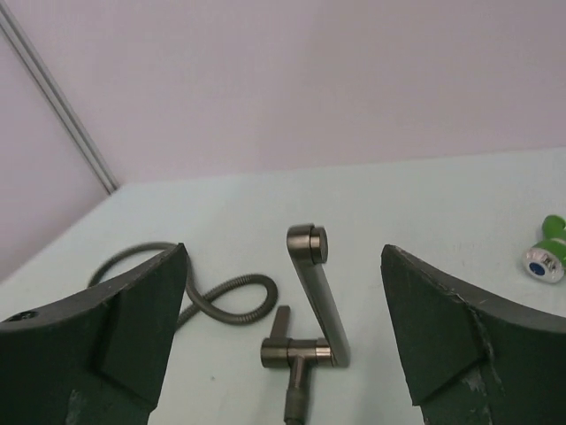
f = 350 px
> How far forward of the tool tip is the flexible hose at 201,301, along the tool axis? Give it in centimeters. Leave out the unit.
11.1
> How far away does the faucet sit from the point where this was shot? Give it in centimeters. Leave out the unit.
34.2
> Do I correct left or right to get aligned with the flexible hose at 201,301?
left
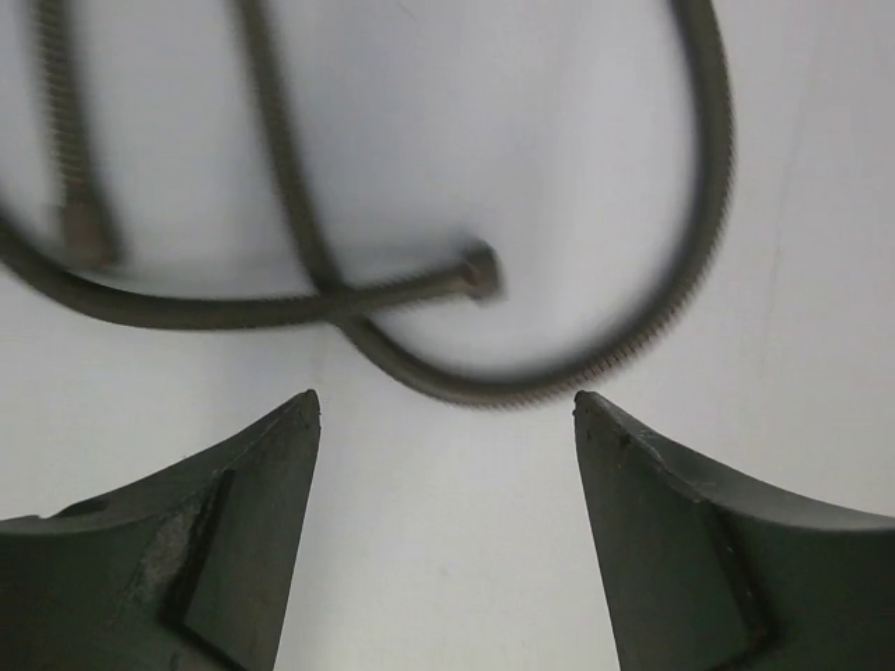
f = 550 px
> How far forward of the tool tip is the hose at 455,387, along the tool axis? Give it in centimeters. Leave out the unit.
5.5
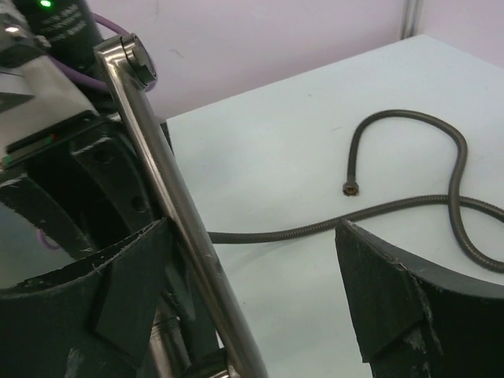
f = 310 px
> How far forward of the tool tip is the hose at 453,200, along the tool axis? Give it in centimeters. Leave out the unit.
17.2
